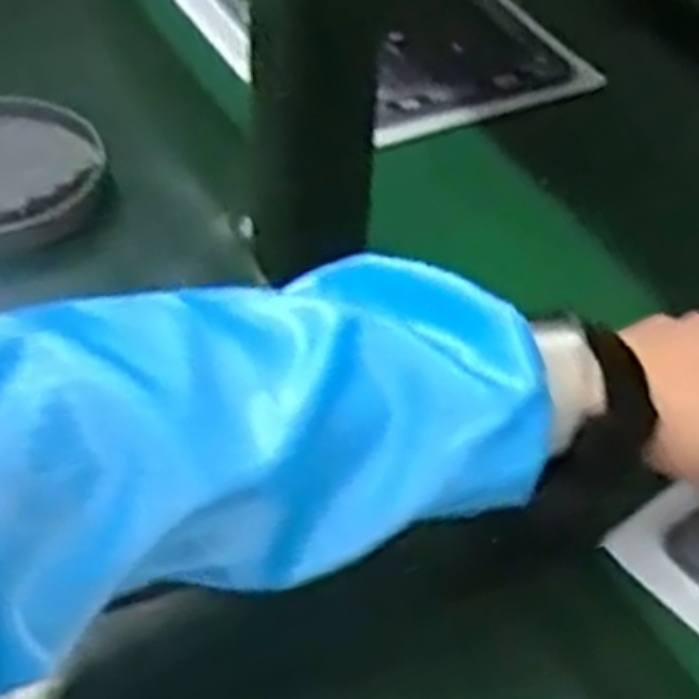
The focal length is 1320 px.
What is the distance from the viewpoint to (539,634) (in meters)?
0.526

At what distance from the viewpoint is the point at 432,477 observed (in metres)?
0.423

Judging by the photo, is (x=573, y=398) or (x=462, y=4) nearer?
(x=573, y=398)

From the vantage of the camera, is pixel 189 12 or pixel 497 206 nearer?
pixel 497 206

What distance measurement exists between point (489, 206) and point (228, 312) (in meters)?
0.371

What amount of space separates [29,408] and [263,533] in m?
0.083

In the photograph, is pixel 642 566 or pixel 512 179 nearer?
pixel 642 566

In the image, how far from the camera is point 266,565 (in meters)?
0.428

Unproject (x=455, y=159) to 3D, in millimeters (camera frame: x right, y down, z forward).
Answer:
(64, -114, 786)

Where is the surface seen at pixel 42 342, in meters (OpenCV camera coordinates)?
(-0.085, -0.002, 0.378)

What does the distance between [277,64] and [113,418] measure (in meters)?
0.347

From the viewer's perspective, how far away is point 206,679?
51.3 cm

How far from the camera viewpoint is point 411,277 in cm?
45.9

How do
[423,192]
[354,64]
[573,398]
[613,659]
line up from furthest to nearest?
[423,192], [354,64], [613,659], [573,398]

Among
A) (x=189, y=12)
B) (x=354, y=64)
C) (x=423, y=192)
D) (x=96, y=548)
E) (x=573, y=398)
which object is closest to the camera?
(x=96, y=548)

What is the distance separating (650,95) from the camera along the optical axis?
79.6 cm

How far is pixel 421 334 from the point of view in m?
0.437

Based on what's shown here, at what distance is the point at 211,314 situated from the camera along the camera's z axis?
439mm

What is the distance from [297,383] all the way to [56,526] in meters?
0.083

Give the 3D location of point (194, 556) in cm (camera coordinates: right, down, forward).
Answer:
(-4.8, 6.5, 41.9)

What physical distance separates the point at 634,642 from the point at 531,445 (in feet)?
0.432

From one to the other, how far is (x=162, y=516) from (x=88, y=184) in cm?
34.0

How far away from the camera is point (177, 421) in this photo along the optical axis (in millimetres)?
393
